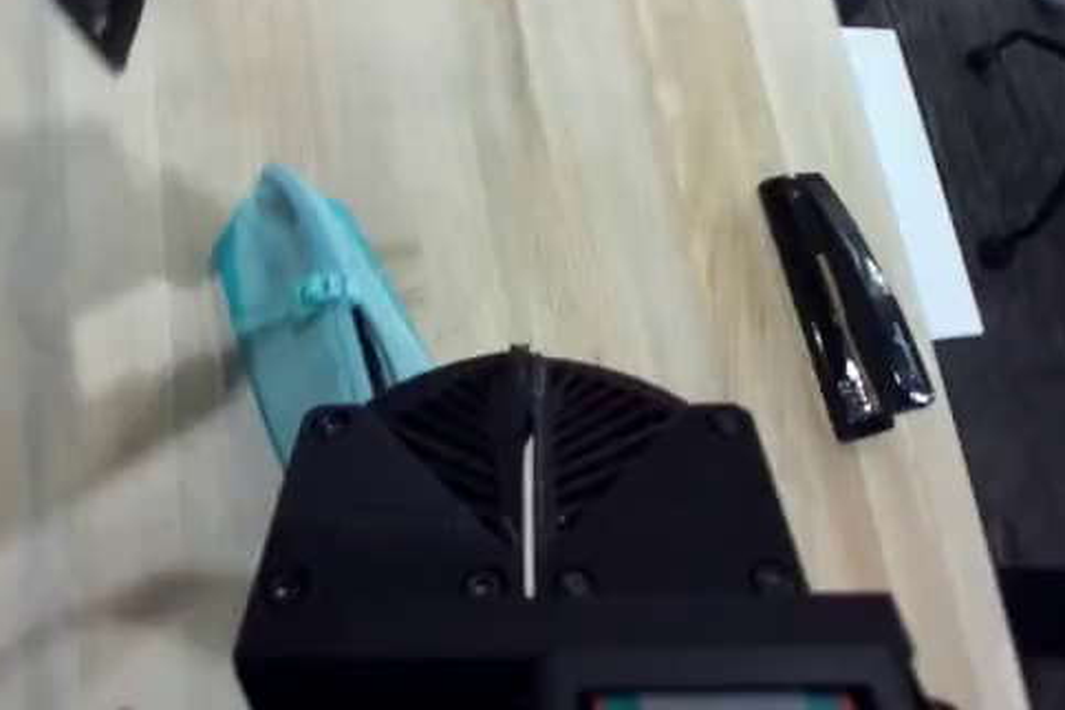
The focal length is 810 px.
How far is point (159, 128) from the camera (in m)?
0.447
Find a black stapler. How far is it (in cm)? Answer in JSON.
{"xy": [876, 386], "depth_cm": 50.1}
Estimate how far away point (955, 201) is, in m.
1.843
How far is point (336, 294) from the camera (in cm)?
35.2
